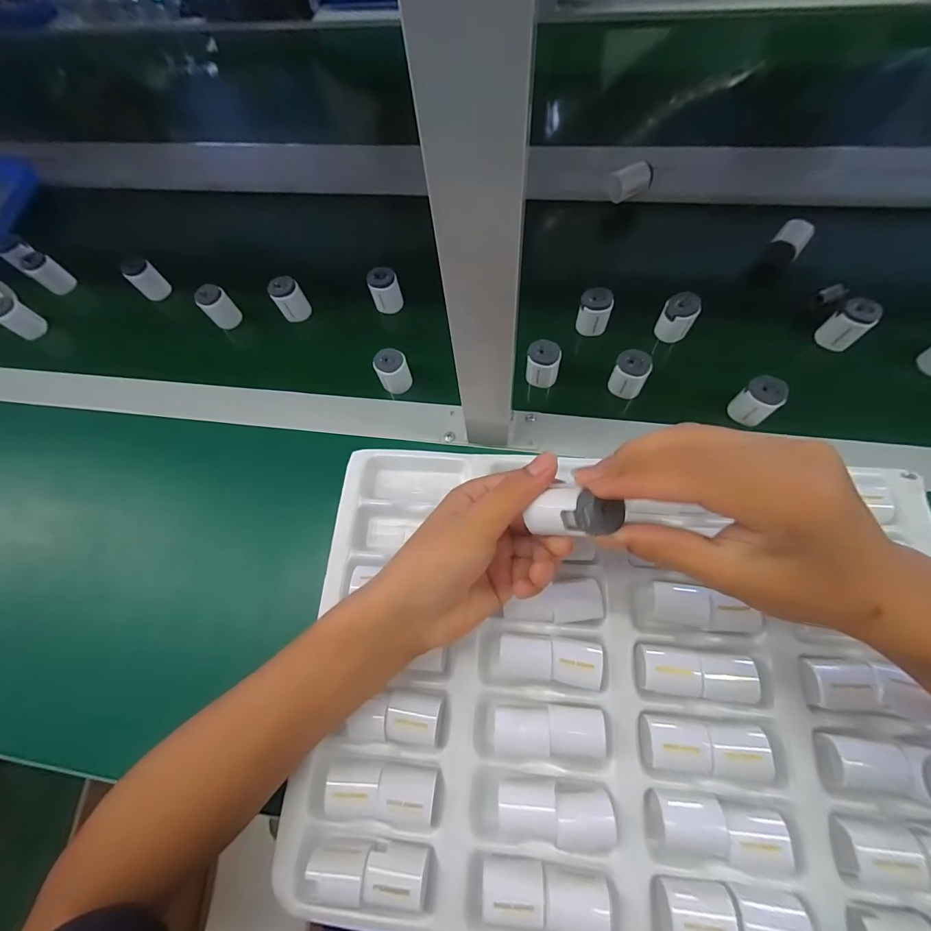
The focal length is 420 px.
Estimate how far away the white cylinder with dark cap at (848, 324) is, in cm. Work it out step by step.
Endpoints: (819, 347), (875, 301)
Physical size ≈ 6.7 cm
Size in the image = √((875 - 819)² + (347 - 301)²) = 72 px
Distance = focal length · physical size / size in the image = 420 · 6.7 / 72 = 39.1 cm
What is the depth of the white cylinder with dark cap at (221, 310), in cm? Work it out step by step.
Endpoints: (199, 286), (238, 326)
Physical size ≈ 6.1 cm
Size in the image = √((238 - 199)² + (326 - 286)²) = 56 px
Distance = focal length · physical size / size in the image = 420 · 6.1 / 56 = 45.8 cm
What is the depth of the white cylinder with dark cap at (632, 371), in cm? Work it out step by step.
Endpoints: (641, 350), (619, 398)
Physical size ≈ 4.9 cm
Size in the image = √((641 - 619)² + (398 - 350)²) = 53 px
Distance = focal length · physical size / size in the image = 420 · 4.9 / 53 = 38.8 cm
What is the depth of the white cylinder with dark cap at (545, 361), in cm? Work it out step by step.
Endpoints: (543, 339), (543, 389)
Physical size ≈ 4.8 cm
Size in the image = 389 - 339 = 50 px
Distance = focal length · physical size / size in the image = 420 · 4.8 / 50 = 40.3 cm
